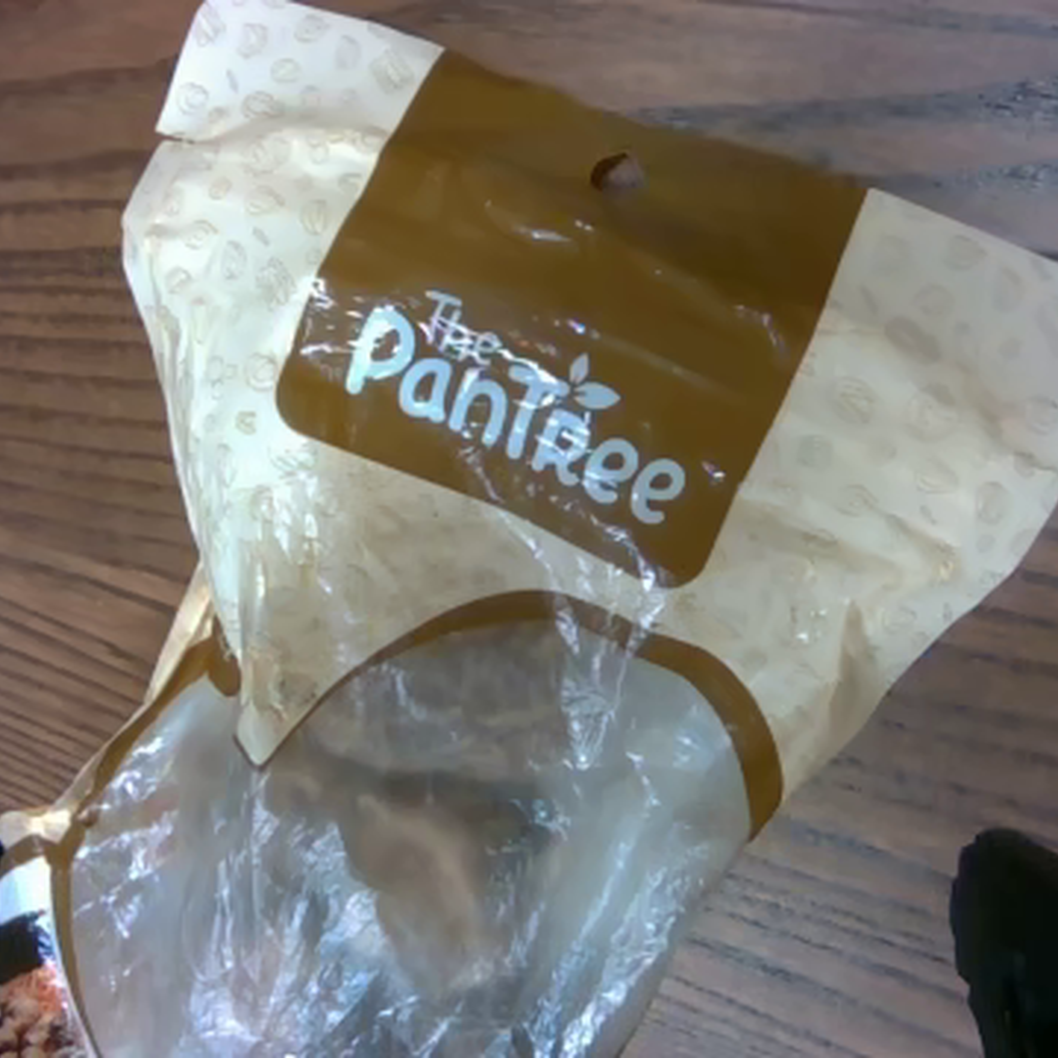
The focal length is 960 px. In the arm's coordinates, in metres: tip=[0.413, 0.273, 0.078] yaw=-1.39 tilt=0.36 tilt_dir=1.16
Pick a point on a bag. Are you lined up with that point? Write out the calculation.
Bag: pixel (568, 504)
Going straight down, the gripper lands at: (612, 666)
Gap right in the image ≈ -0.006 m
Gap up in the image ≈ 0.027 m
Image right, in the arm's axes = (cos(yaw), sin(yaw)) = (cos(-1.39), sin(-1.39)) = (0.180, -0.984)
Image up, in the arm's axes = (-sin(yaw), cos(yaw)) = (0.984, 0.180)
Move = gap right × image right + gap up × image up = -0.006 × (0.180, -0.984) + 0.027 × (0.984, 0.180) = (0.025, 0.011) m
New position = tip + move = (0.413, 0.273) + (0.025, 0.011) = (0.438, 0.284) m
Length of the move = √(0.025² + 0.011²) = 0.027 m
Lined up (within 0.02 m)? 0.027 ≥ 0.02, so no
